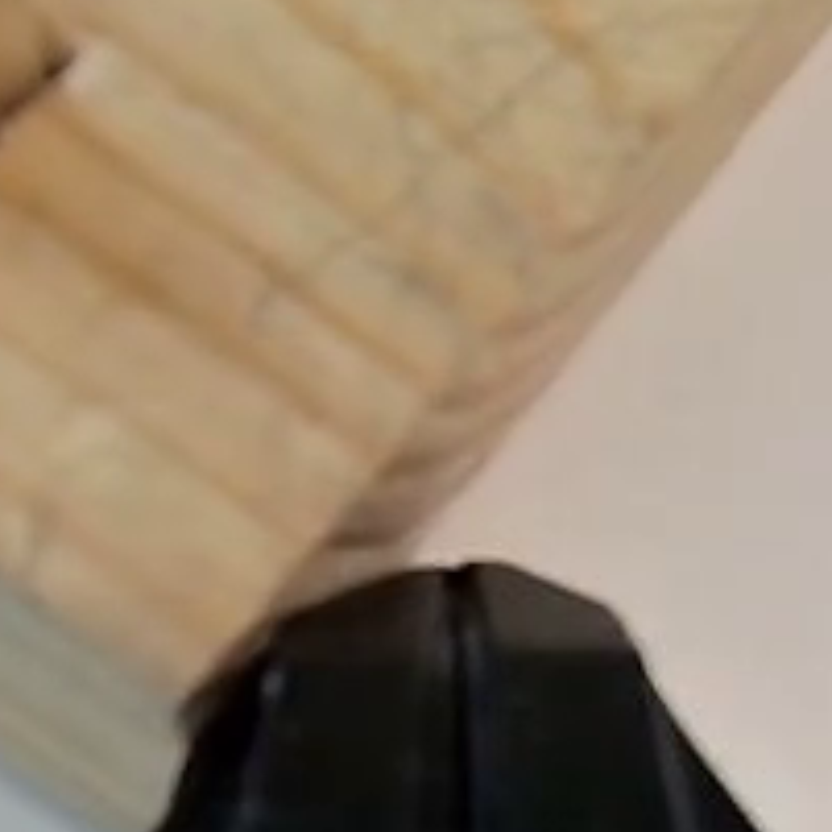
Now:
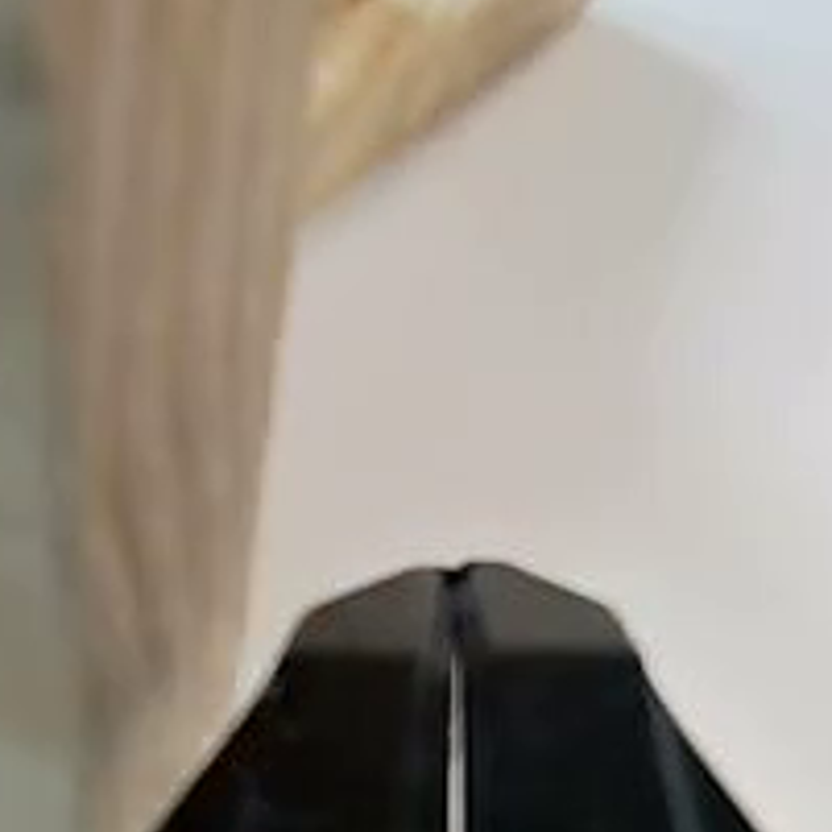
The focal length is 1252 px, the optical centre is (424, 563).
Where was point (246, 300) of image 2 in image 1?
moved
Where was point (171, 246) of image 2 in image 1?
moved
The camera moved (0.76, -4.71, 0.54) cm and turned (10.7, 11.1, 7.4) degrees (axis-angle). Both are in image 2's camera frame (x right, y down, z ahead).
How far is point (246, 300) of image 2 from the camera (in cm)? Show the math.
In image 1: it moved, so can't triangulate
Depth by eye: about 8.2 cm
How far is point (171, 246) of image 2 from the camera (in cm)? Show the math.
In image 1: it moved, so can't triangulate
Depth by eye: about 7.3 cm
